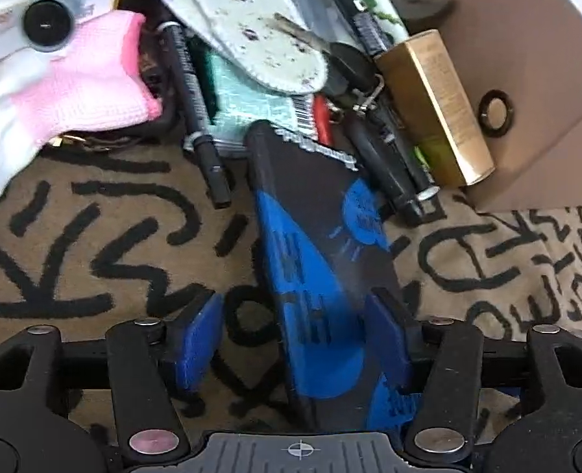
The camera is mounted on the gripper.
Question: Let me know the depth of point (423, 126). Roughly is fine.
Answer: The depth is 10 inches.

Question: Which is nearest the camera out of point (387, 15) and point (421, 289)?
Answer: Point (421, 289) is nearer.

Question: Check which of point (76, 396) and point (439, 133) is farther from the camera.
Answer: Point (439, 133) lies farther out.

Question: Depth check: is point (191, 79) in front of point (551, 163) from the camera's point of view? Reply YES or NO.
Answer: YES

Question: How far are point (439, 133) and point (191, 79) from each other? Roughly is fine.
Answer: approx 5 inches

